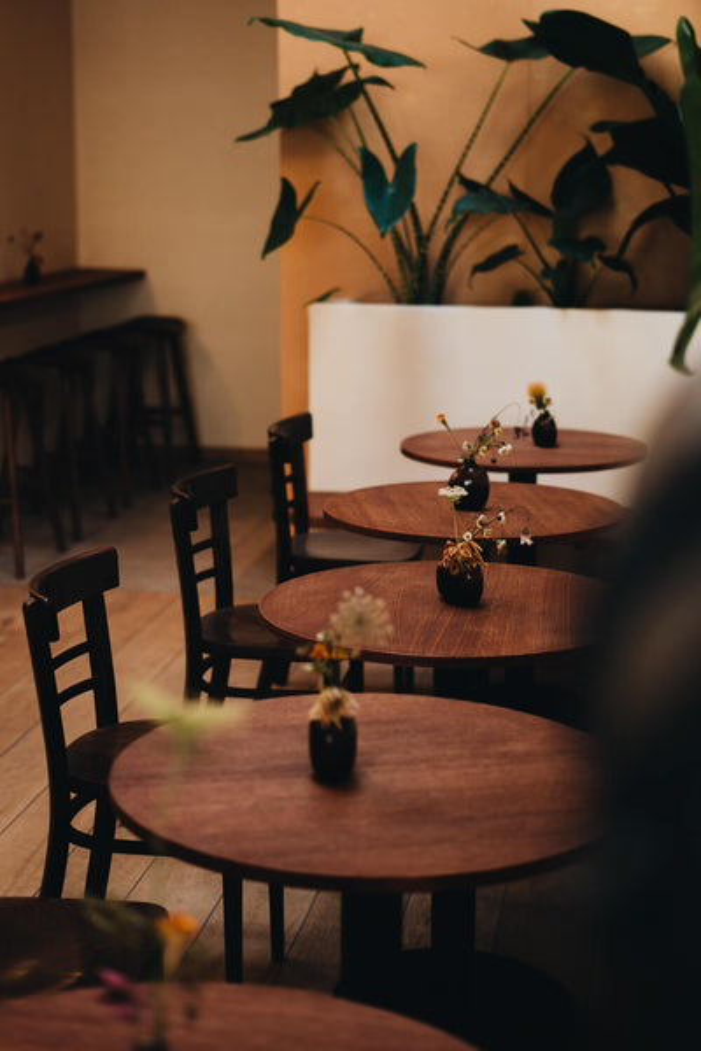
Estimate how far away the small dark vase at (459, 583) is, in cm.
270.5
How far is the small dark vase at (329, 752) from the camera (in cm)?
182.6
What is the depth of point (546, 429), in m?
4.305
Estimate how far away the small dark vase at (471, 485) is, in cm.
346.5
